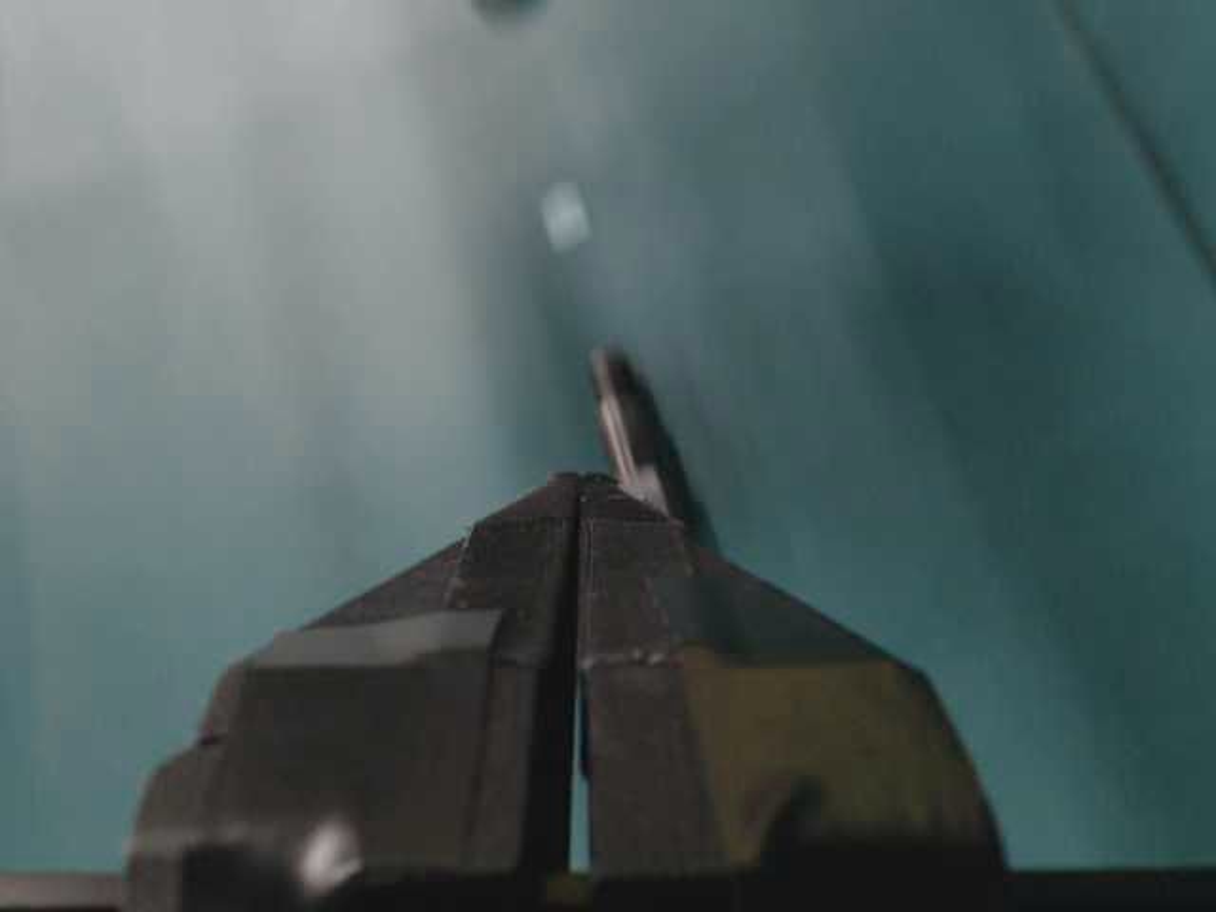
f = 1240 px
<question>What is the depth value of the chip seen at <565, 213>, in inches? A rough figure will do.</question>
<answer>14 inches</answer>
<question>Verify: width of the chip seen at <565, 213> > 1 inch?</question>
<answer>No</answer>
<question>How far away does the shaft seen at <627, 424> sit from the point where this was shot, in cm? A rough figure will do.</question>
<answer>32 centimetres</answer>
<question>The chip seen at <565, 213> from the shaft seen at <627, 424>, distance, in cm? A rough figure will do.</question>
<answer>7 centimetres</answer>
